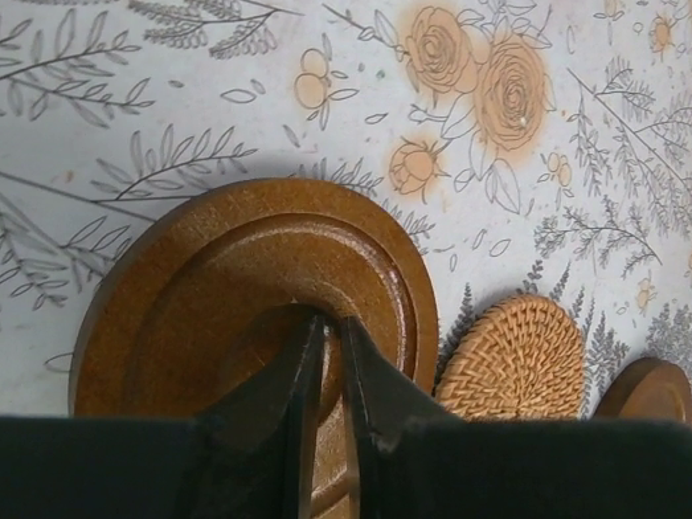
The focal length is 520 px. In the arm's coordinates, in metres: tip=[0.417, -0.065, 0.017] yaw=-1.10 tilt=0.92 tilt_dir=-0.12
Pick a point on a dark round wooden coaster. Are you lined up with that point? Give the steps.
Dark round wooden coaster: pixel (199, 306)
Going straight down, the gripper lands at: (315, 320)
Error right in the picture ~ -0.039 m
Error up in the picture ~ 0.011 m
Picture right, in the arm's axes = (cos(yaw), sin(yaw)) = (cos(-1.10), sin(-1.10)) = (0.454, -0.891)
Picture up, in the arm's axes = (-sin(yaw), cos(yaw)) = (0.891, 0.454)
Move = error right * picture right + error up * picture up = -0.039 * (0.454, -0.891) + 0.011 * (0.891, 0.454) = (-0.008, 0.040) m
Goal = tip + move = (0.417, -0.065) + (-0.008, 0.040) = (0.409, -0.025) m
Length of the move = sqrt((-0.008)**2 + 0.040**2) = 0.041 m
Lined up (within 0.02 m)? 0.041 >= 0.02, so no
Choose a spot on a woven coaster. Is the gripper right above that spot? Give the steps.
Woven coaster: pixel (516, 367)
Going straight down, the gripper lands at: (315, 320)
Error right in the picture ~ 0.090 m
Error up in the picture ~ -0.032 m
Picture right, in the arm's axes = (cos(yaw), sin(yaw)) = (cos(-1.10), sin(-1.10)) = (0.454, -0.891)
Picture up, in the arm's axes = (-sin(yaw), cos(yaw)) = (0.891, 0.454)
Move = error right * picture right + error up * picture up = 0.090 * (0.454, -0.891) + (-0.032) * (0.891, 0.454) = (0.012, -0.095) m
Goal = tip + move = (0.417, -0.065) + (0.012, -0.095) = (0.429, -0.160) m
Length of the move = sqrt(0.012**2 + (-0.095)**2) = 0.096 m
Lined up (within 0.02 m)? 0.096 >= 0.02, so no
